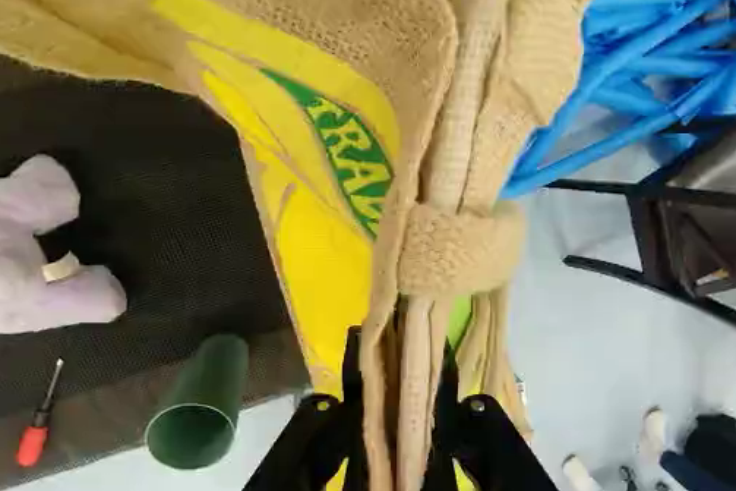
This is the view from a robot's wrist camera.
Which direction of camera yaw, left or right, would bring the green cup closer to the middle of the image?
left

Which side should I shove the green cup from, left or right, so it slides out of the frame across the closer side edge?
right

